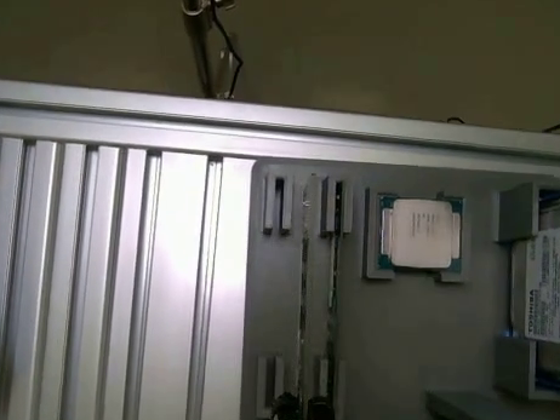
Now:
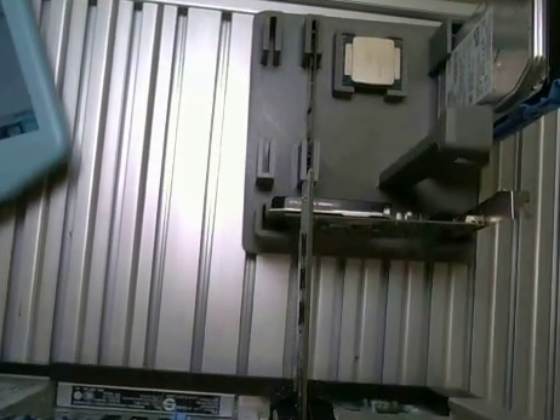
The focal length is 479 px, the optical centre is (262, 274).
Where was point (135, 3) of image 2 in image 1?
[87, 146]
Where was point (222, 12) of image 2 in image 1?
[208, 156]
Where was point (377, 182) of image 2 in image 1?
[424, 400]
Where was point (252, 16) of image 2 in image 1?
[251, 162]
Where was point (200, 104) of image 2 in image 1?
[178, 290]
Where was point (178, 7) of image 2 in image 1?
[148, 151]
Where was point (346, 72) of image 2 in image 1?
[383, 249]
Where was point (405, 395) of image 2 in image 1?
out of view
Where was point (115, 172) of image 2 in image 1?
[61, 390]
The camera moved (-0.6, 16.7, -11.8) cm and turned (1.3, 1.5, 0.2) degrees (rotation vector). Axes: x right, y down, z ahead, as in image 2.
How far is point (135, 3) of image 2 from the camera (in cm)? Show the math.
Match in image 1: (87, 146)
Lens distortion: small
Corrected for the turn = (87, 146) rotated by (-1.3, -1.5, -0.2) degrees = (73, 157)
Disparity in y = 157 - 3 = 154 px
Pixels from centre = 157 - 274 = -117 px
Depth = (focal length * move down - pixels from centre * move ahead) / disparity = (479 * 16.7 - (-117) * (-11.8)) / 154 = (7999.3 - 1380.6) / 154 = 6618.7 / 154 = 43.0 cm
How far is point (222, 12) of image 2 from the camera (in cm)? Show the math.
Match in image 1: (208, 156)
Lens distortion: small
Corrected for the turn = (208, 156) rotated by (-1.3, -1.5, -0.2) degrees = (195, 167)
Disparity in y = 167 - 12 = 155 px
Pixels from centre = 167 - 274 = -107 px
Depth = (focal length * move down - pixels from centre * move ahead) / disparity = (479 * 16.7 - (-107) * (-11.8)) / 155 = (7999.3 - 1262.6) / 155 = 6736.7 / 155 = 43.5 cm
